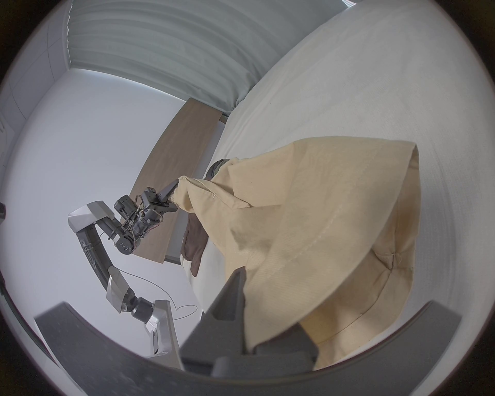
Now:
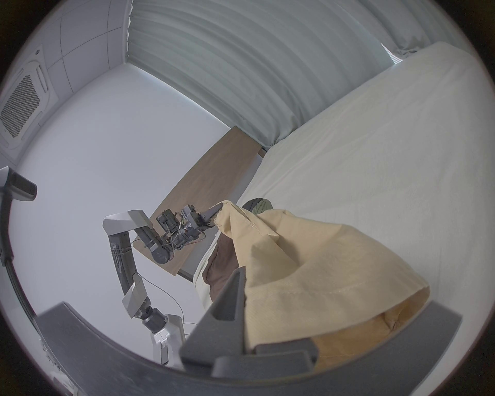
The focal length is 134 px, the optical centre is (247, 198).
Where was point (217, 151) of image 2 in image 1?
[176, 127]
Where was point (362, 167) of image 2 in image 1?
[312, 90]
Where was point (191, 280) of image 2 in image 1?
[179, 263]
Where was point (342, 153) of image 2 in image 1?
[293, 86]
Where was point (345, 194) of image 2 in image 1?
[296, 121]
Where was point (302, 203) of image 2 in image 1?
[257, 147]
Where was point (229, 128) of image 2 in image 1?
[184, 101]
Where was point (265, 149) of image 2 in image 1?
[226, 115]
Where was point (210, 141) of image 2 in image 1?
[167, 119]
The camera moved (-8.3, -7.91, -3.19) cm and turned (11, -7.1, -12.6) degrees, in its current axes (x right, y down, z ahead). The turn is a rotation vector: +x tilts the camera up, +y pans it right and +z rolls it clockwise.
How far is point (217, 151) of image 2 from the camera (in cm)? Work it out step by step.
Match in image 1: (176, 127)
Lens distortion: too large to triangulate
Depth by eye ≈ 122.2 cm
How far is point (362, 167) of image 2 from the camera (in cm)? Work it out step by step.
Match in image 1: (312, 90)
Lens distortion: too large to triangulate
Depth by eye ≈ 29.4 cm
